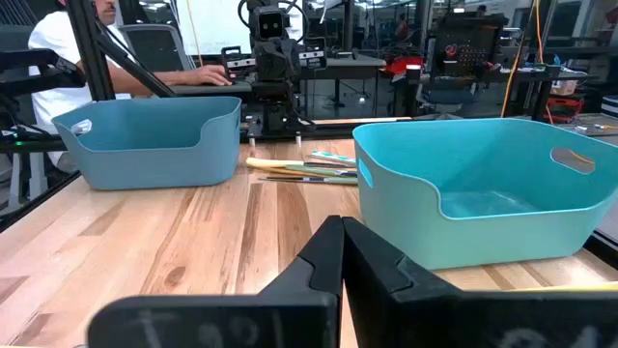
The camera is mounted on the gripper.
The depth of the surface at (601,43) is 384.1cm.
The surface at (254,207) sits 46.4cm from the camera.
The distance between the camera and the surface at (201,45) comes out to 309.3cm.
